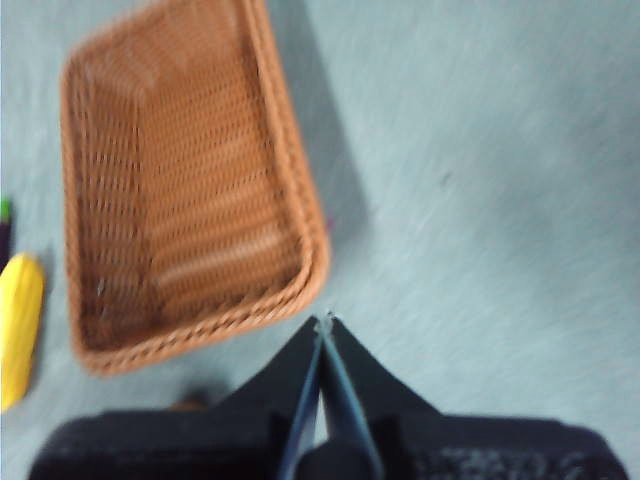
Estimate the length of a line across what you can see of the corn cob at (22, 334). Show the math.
Physical size ≈ 12.5 cm
Opposite edges: (22, 252), (22, 398)
Size in the image = 398 - 252 = 146 px
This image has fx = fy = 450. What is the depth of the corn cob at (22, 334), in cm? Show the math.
Distance from the camera = focal length × physical size / size in the image = 450 × 12.5 / 146 = 38.5 cm
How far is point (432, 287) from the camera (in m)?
0.295
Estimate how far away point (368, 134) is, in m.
0.341
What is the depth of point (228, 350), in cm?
33.2
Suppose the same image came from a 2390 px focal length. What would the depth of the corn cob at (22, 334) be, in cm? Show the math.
Distance from the camera = focal length × physical size / size in the image = 2390 × 12.5 / 146 = 204.6 cm
